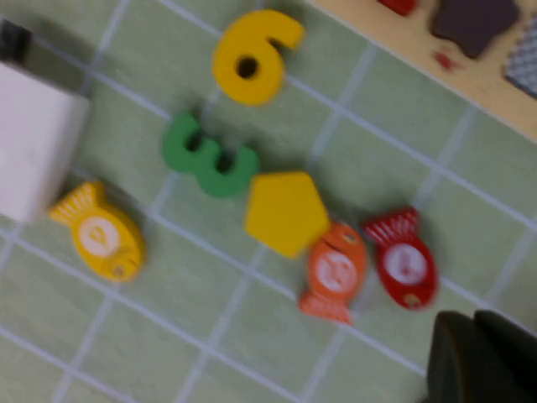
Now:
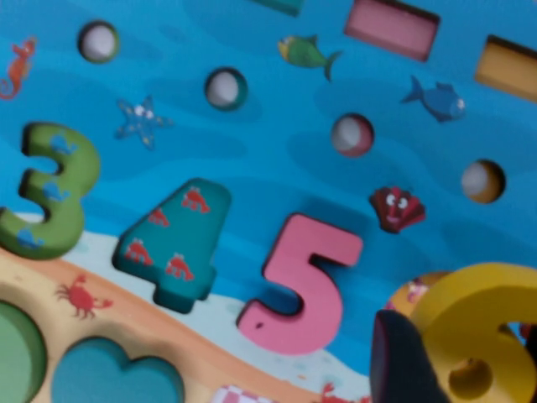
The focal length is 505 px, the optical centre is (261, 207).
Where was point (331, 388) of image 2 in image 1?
out of view
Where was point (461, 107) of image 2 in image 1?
out of view
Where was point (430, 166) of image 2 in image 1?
out of view
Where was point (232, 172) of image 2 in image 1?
out of view
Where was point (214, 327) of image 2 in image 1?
out of view
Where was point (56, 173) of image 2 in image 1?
out of view
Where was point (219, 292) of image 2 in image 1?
out of view
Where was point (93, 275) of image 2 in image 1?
out of view
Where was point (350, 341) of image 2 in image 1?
out of view
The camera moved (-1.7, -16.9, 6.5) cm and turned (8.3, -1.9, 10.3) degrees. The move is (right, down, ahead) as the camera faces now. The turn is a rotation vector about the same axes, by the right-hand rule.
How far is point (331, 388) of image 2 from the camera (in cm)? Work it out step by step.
Same point in image 1: out of view, so can't triangulate
Depth by eye ≈ 15.1 cm
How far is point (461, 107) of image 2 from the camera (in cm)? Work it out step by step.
Same point in image 1: out of view, so can't triangulate
Depth by eye ≈ 15.3 cm
